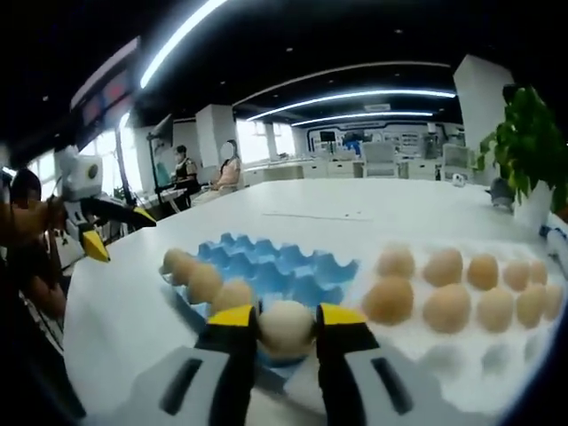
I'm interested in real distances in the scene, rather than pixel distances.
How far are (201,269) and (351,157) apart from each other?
102.88 inches

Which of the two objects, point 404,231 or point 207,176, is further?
point 207,176

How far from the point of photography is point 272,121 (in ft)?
18.045

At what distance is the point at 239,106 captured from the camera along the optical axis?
4.275 meters

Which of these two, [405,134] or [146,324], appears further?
[405,134]

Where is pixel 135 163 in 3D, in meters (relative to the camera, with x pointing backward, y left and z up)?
(-3.060, 3.440, 1.272)

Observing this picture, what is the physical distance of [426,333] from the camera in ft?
0.259

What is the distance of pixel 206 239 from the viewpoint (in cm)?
38.0

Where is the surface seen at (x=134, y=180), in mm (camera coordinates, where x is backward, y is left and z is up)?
(-3088, 3417, 877)

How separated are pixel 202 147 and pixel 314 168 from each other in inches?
114.10

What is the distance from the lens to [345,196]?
1.845 ft

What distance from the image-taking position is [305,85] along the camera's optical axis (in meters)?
3.415

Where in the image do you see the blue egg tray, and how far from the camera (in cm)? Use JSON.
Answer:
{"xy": [284, 271], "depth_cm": 19.1}

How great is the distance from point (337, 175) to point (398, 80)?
3069 millimetres

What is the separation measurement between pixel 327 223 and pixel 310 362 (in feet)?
1.002

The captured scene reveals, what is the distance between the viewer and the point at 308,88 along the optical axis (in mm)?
3566

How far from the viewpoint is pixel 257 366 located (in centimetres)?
10.8

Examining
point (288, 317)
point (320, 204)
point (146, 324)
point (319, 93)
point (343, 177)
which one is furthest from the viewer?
point (319, 93)
